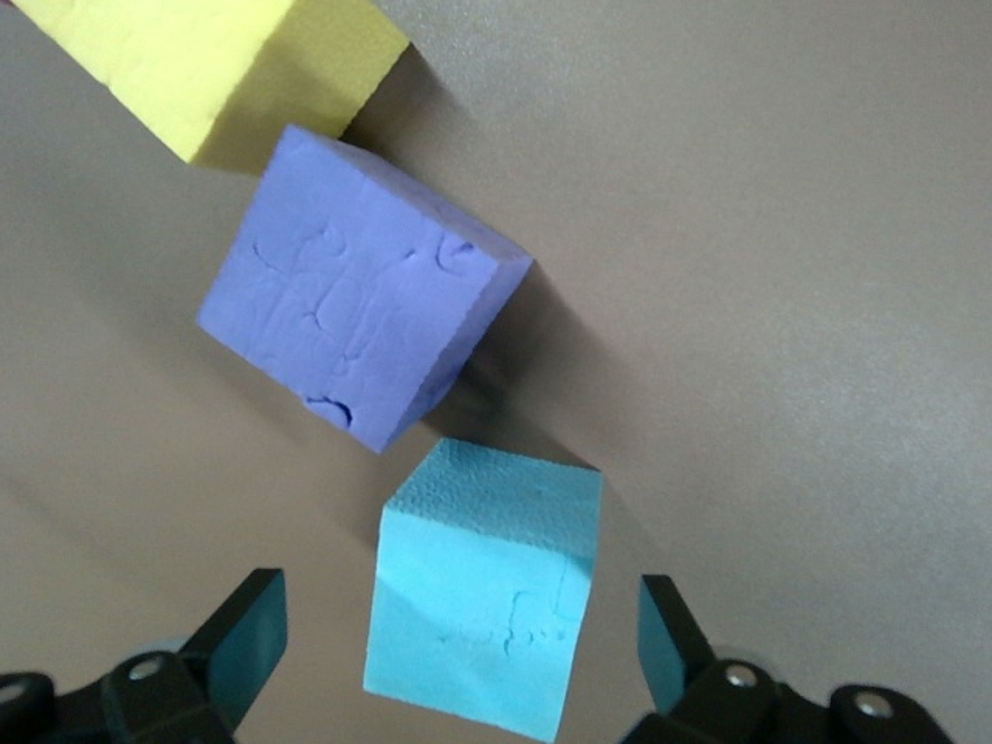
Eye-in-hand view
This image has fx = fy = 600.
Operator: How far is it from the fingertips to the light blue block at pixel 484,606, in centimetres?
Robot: About 0.6 cm.
